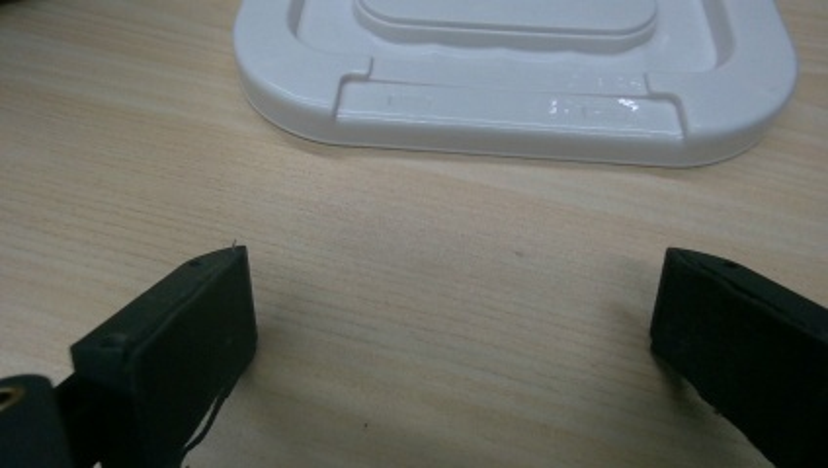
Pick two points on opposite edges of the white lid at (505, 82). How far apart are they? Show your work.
Physical size ≈ 15.6 cm
Edge pixels: (243, 82), (793, 82)
Size in the image = 793 - 243 = 550 px
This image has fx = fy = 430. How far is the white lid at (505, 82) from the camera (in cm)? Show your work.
Distance = focal length * physical size / size in the image = 430 * 15.6 / 550 = 12.2 cm
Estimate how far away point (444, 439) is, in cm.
8.8
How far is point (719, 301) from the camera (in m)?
0.071
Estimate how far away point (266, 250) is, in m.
0.108
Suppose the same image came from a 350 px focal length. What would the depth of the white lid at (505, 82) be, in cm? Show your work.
Distance = focal length * physical size / size in the image = 350 * 15.6 / 550 = 9.9 cm
